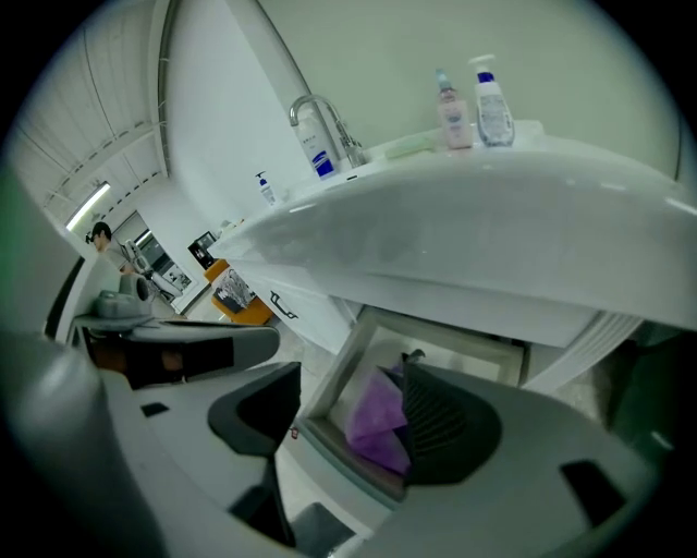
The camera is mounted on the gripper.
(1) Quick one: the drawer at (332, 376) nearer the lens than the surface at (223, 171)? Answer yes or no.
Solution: Yes.
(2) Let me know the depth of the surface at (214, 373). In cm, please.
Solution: About 7.5 cm.
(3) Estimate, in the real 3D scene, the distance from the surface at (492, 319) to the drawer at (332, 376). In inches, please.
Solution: About 9.1 in.
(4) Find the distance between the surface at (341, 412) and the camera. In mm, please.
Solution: About 246 mm.
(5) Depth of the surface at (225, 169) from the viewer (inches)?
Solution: About 37.2 in.
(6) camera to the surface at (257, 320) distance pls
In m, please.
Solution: About 1.067 m.
